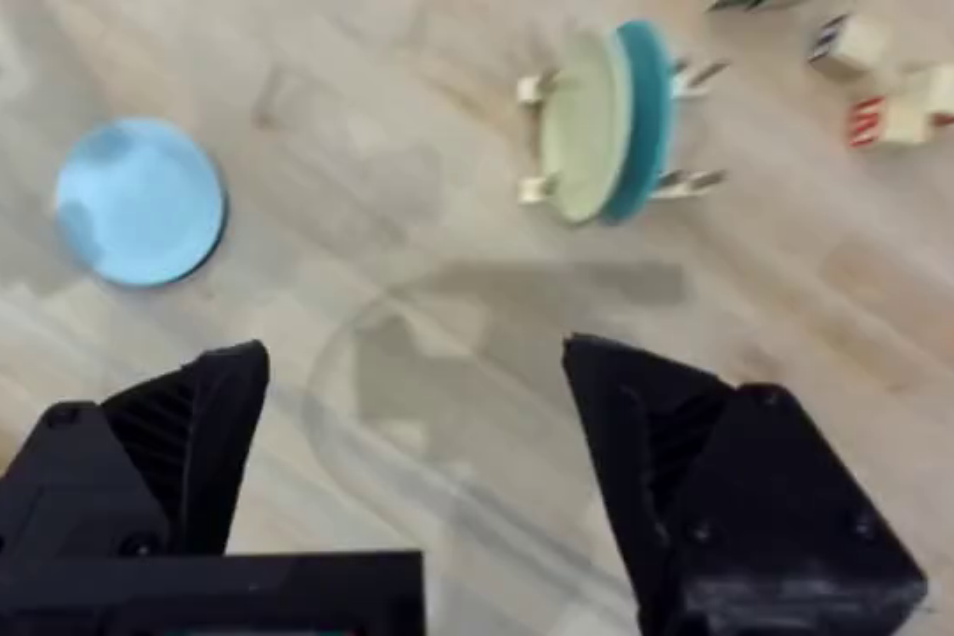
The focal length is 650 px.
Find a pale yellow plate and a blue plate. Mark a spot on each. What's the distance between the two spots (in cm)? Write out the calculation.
Pale yellow plate: pixel (587, 106), depth: about 37.6 cm
Blue plate: pixel (140, 191), depth: about 44.9 cm
Difference in the image plane: about 29.3 cm
Depth difference = 44.9 - 37.6 = 7.3 cm
Total distance = sqrt(difference in the image plane^2 + depth difference^2) = sqrt(29.3^2 + 7.3^2) = 30.2 cm
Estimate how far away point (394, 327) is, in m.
0.460
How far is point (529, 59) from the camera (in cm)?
44.6
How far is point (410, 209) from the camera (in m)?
0.454
